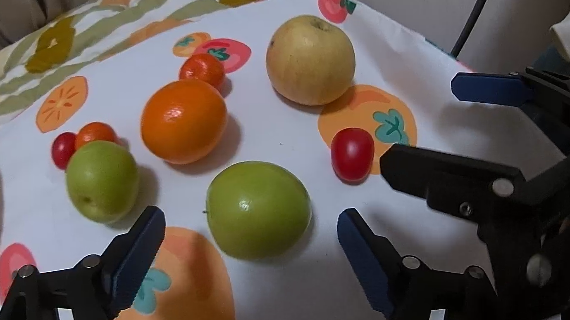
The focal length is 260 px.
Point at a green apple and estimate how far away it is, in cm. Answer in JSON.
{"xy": [257, 205], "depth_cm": 10.9}
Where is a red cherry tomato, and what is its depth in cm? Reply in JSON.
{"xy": [353, 145], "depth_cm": 15.1}
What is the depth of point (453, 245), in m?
0.13
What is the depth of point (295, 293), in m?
0.13
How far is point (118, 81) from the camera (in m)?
0.24
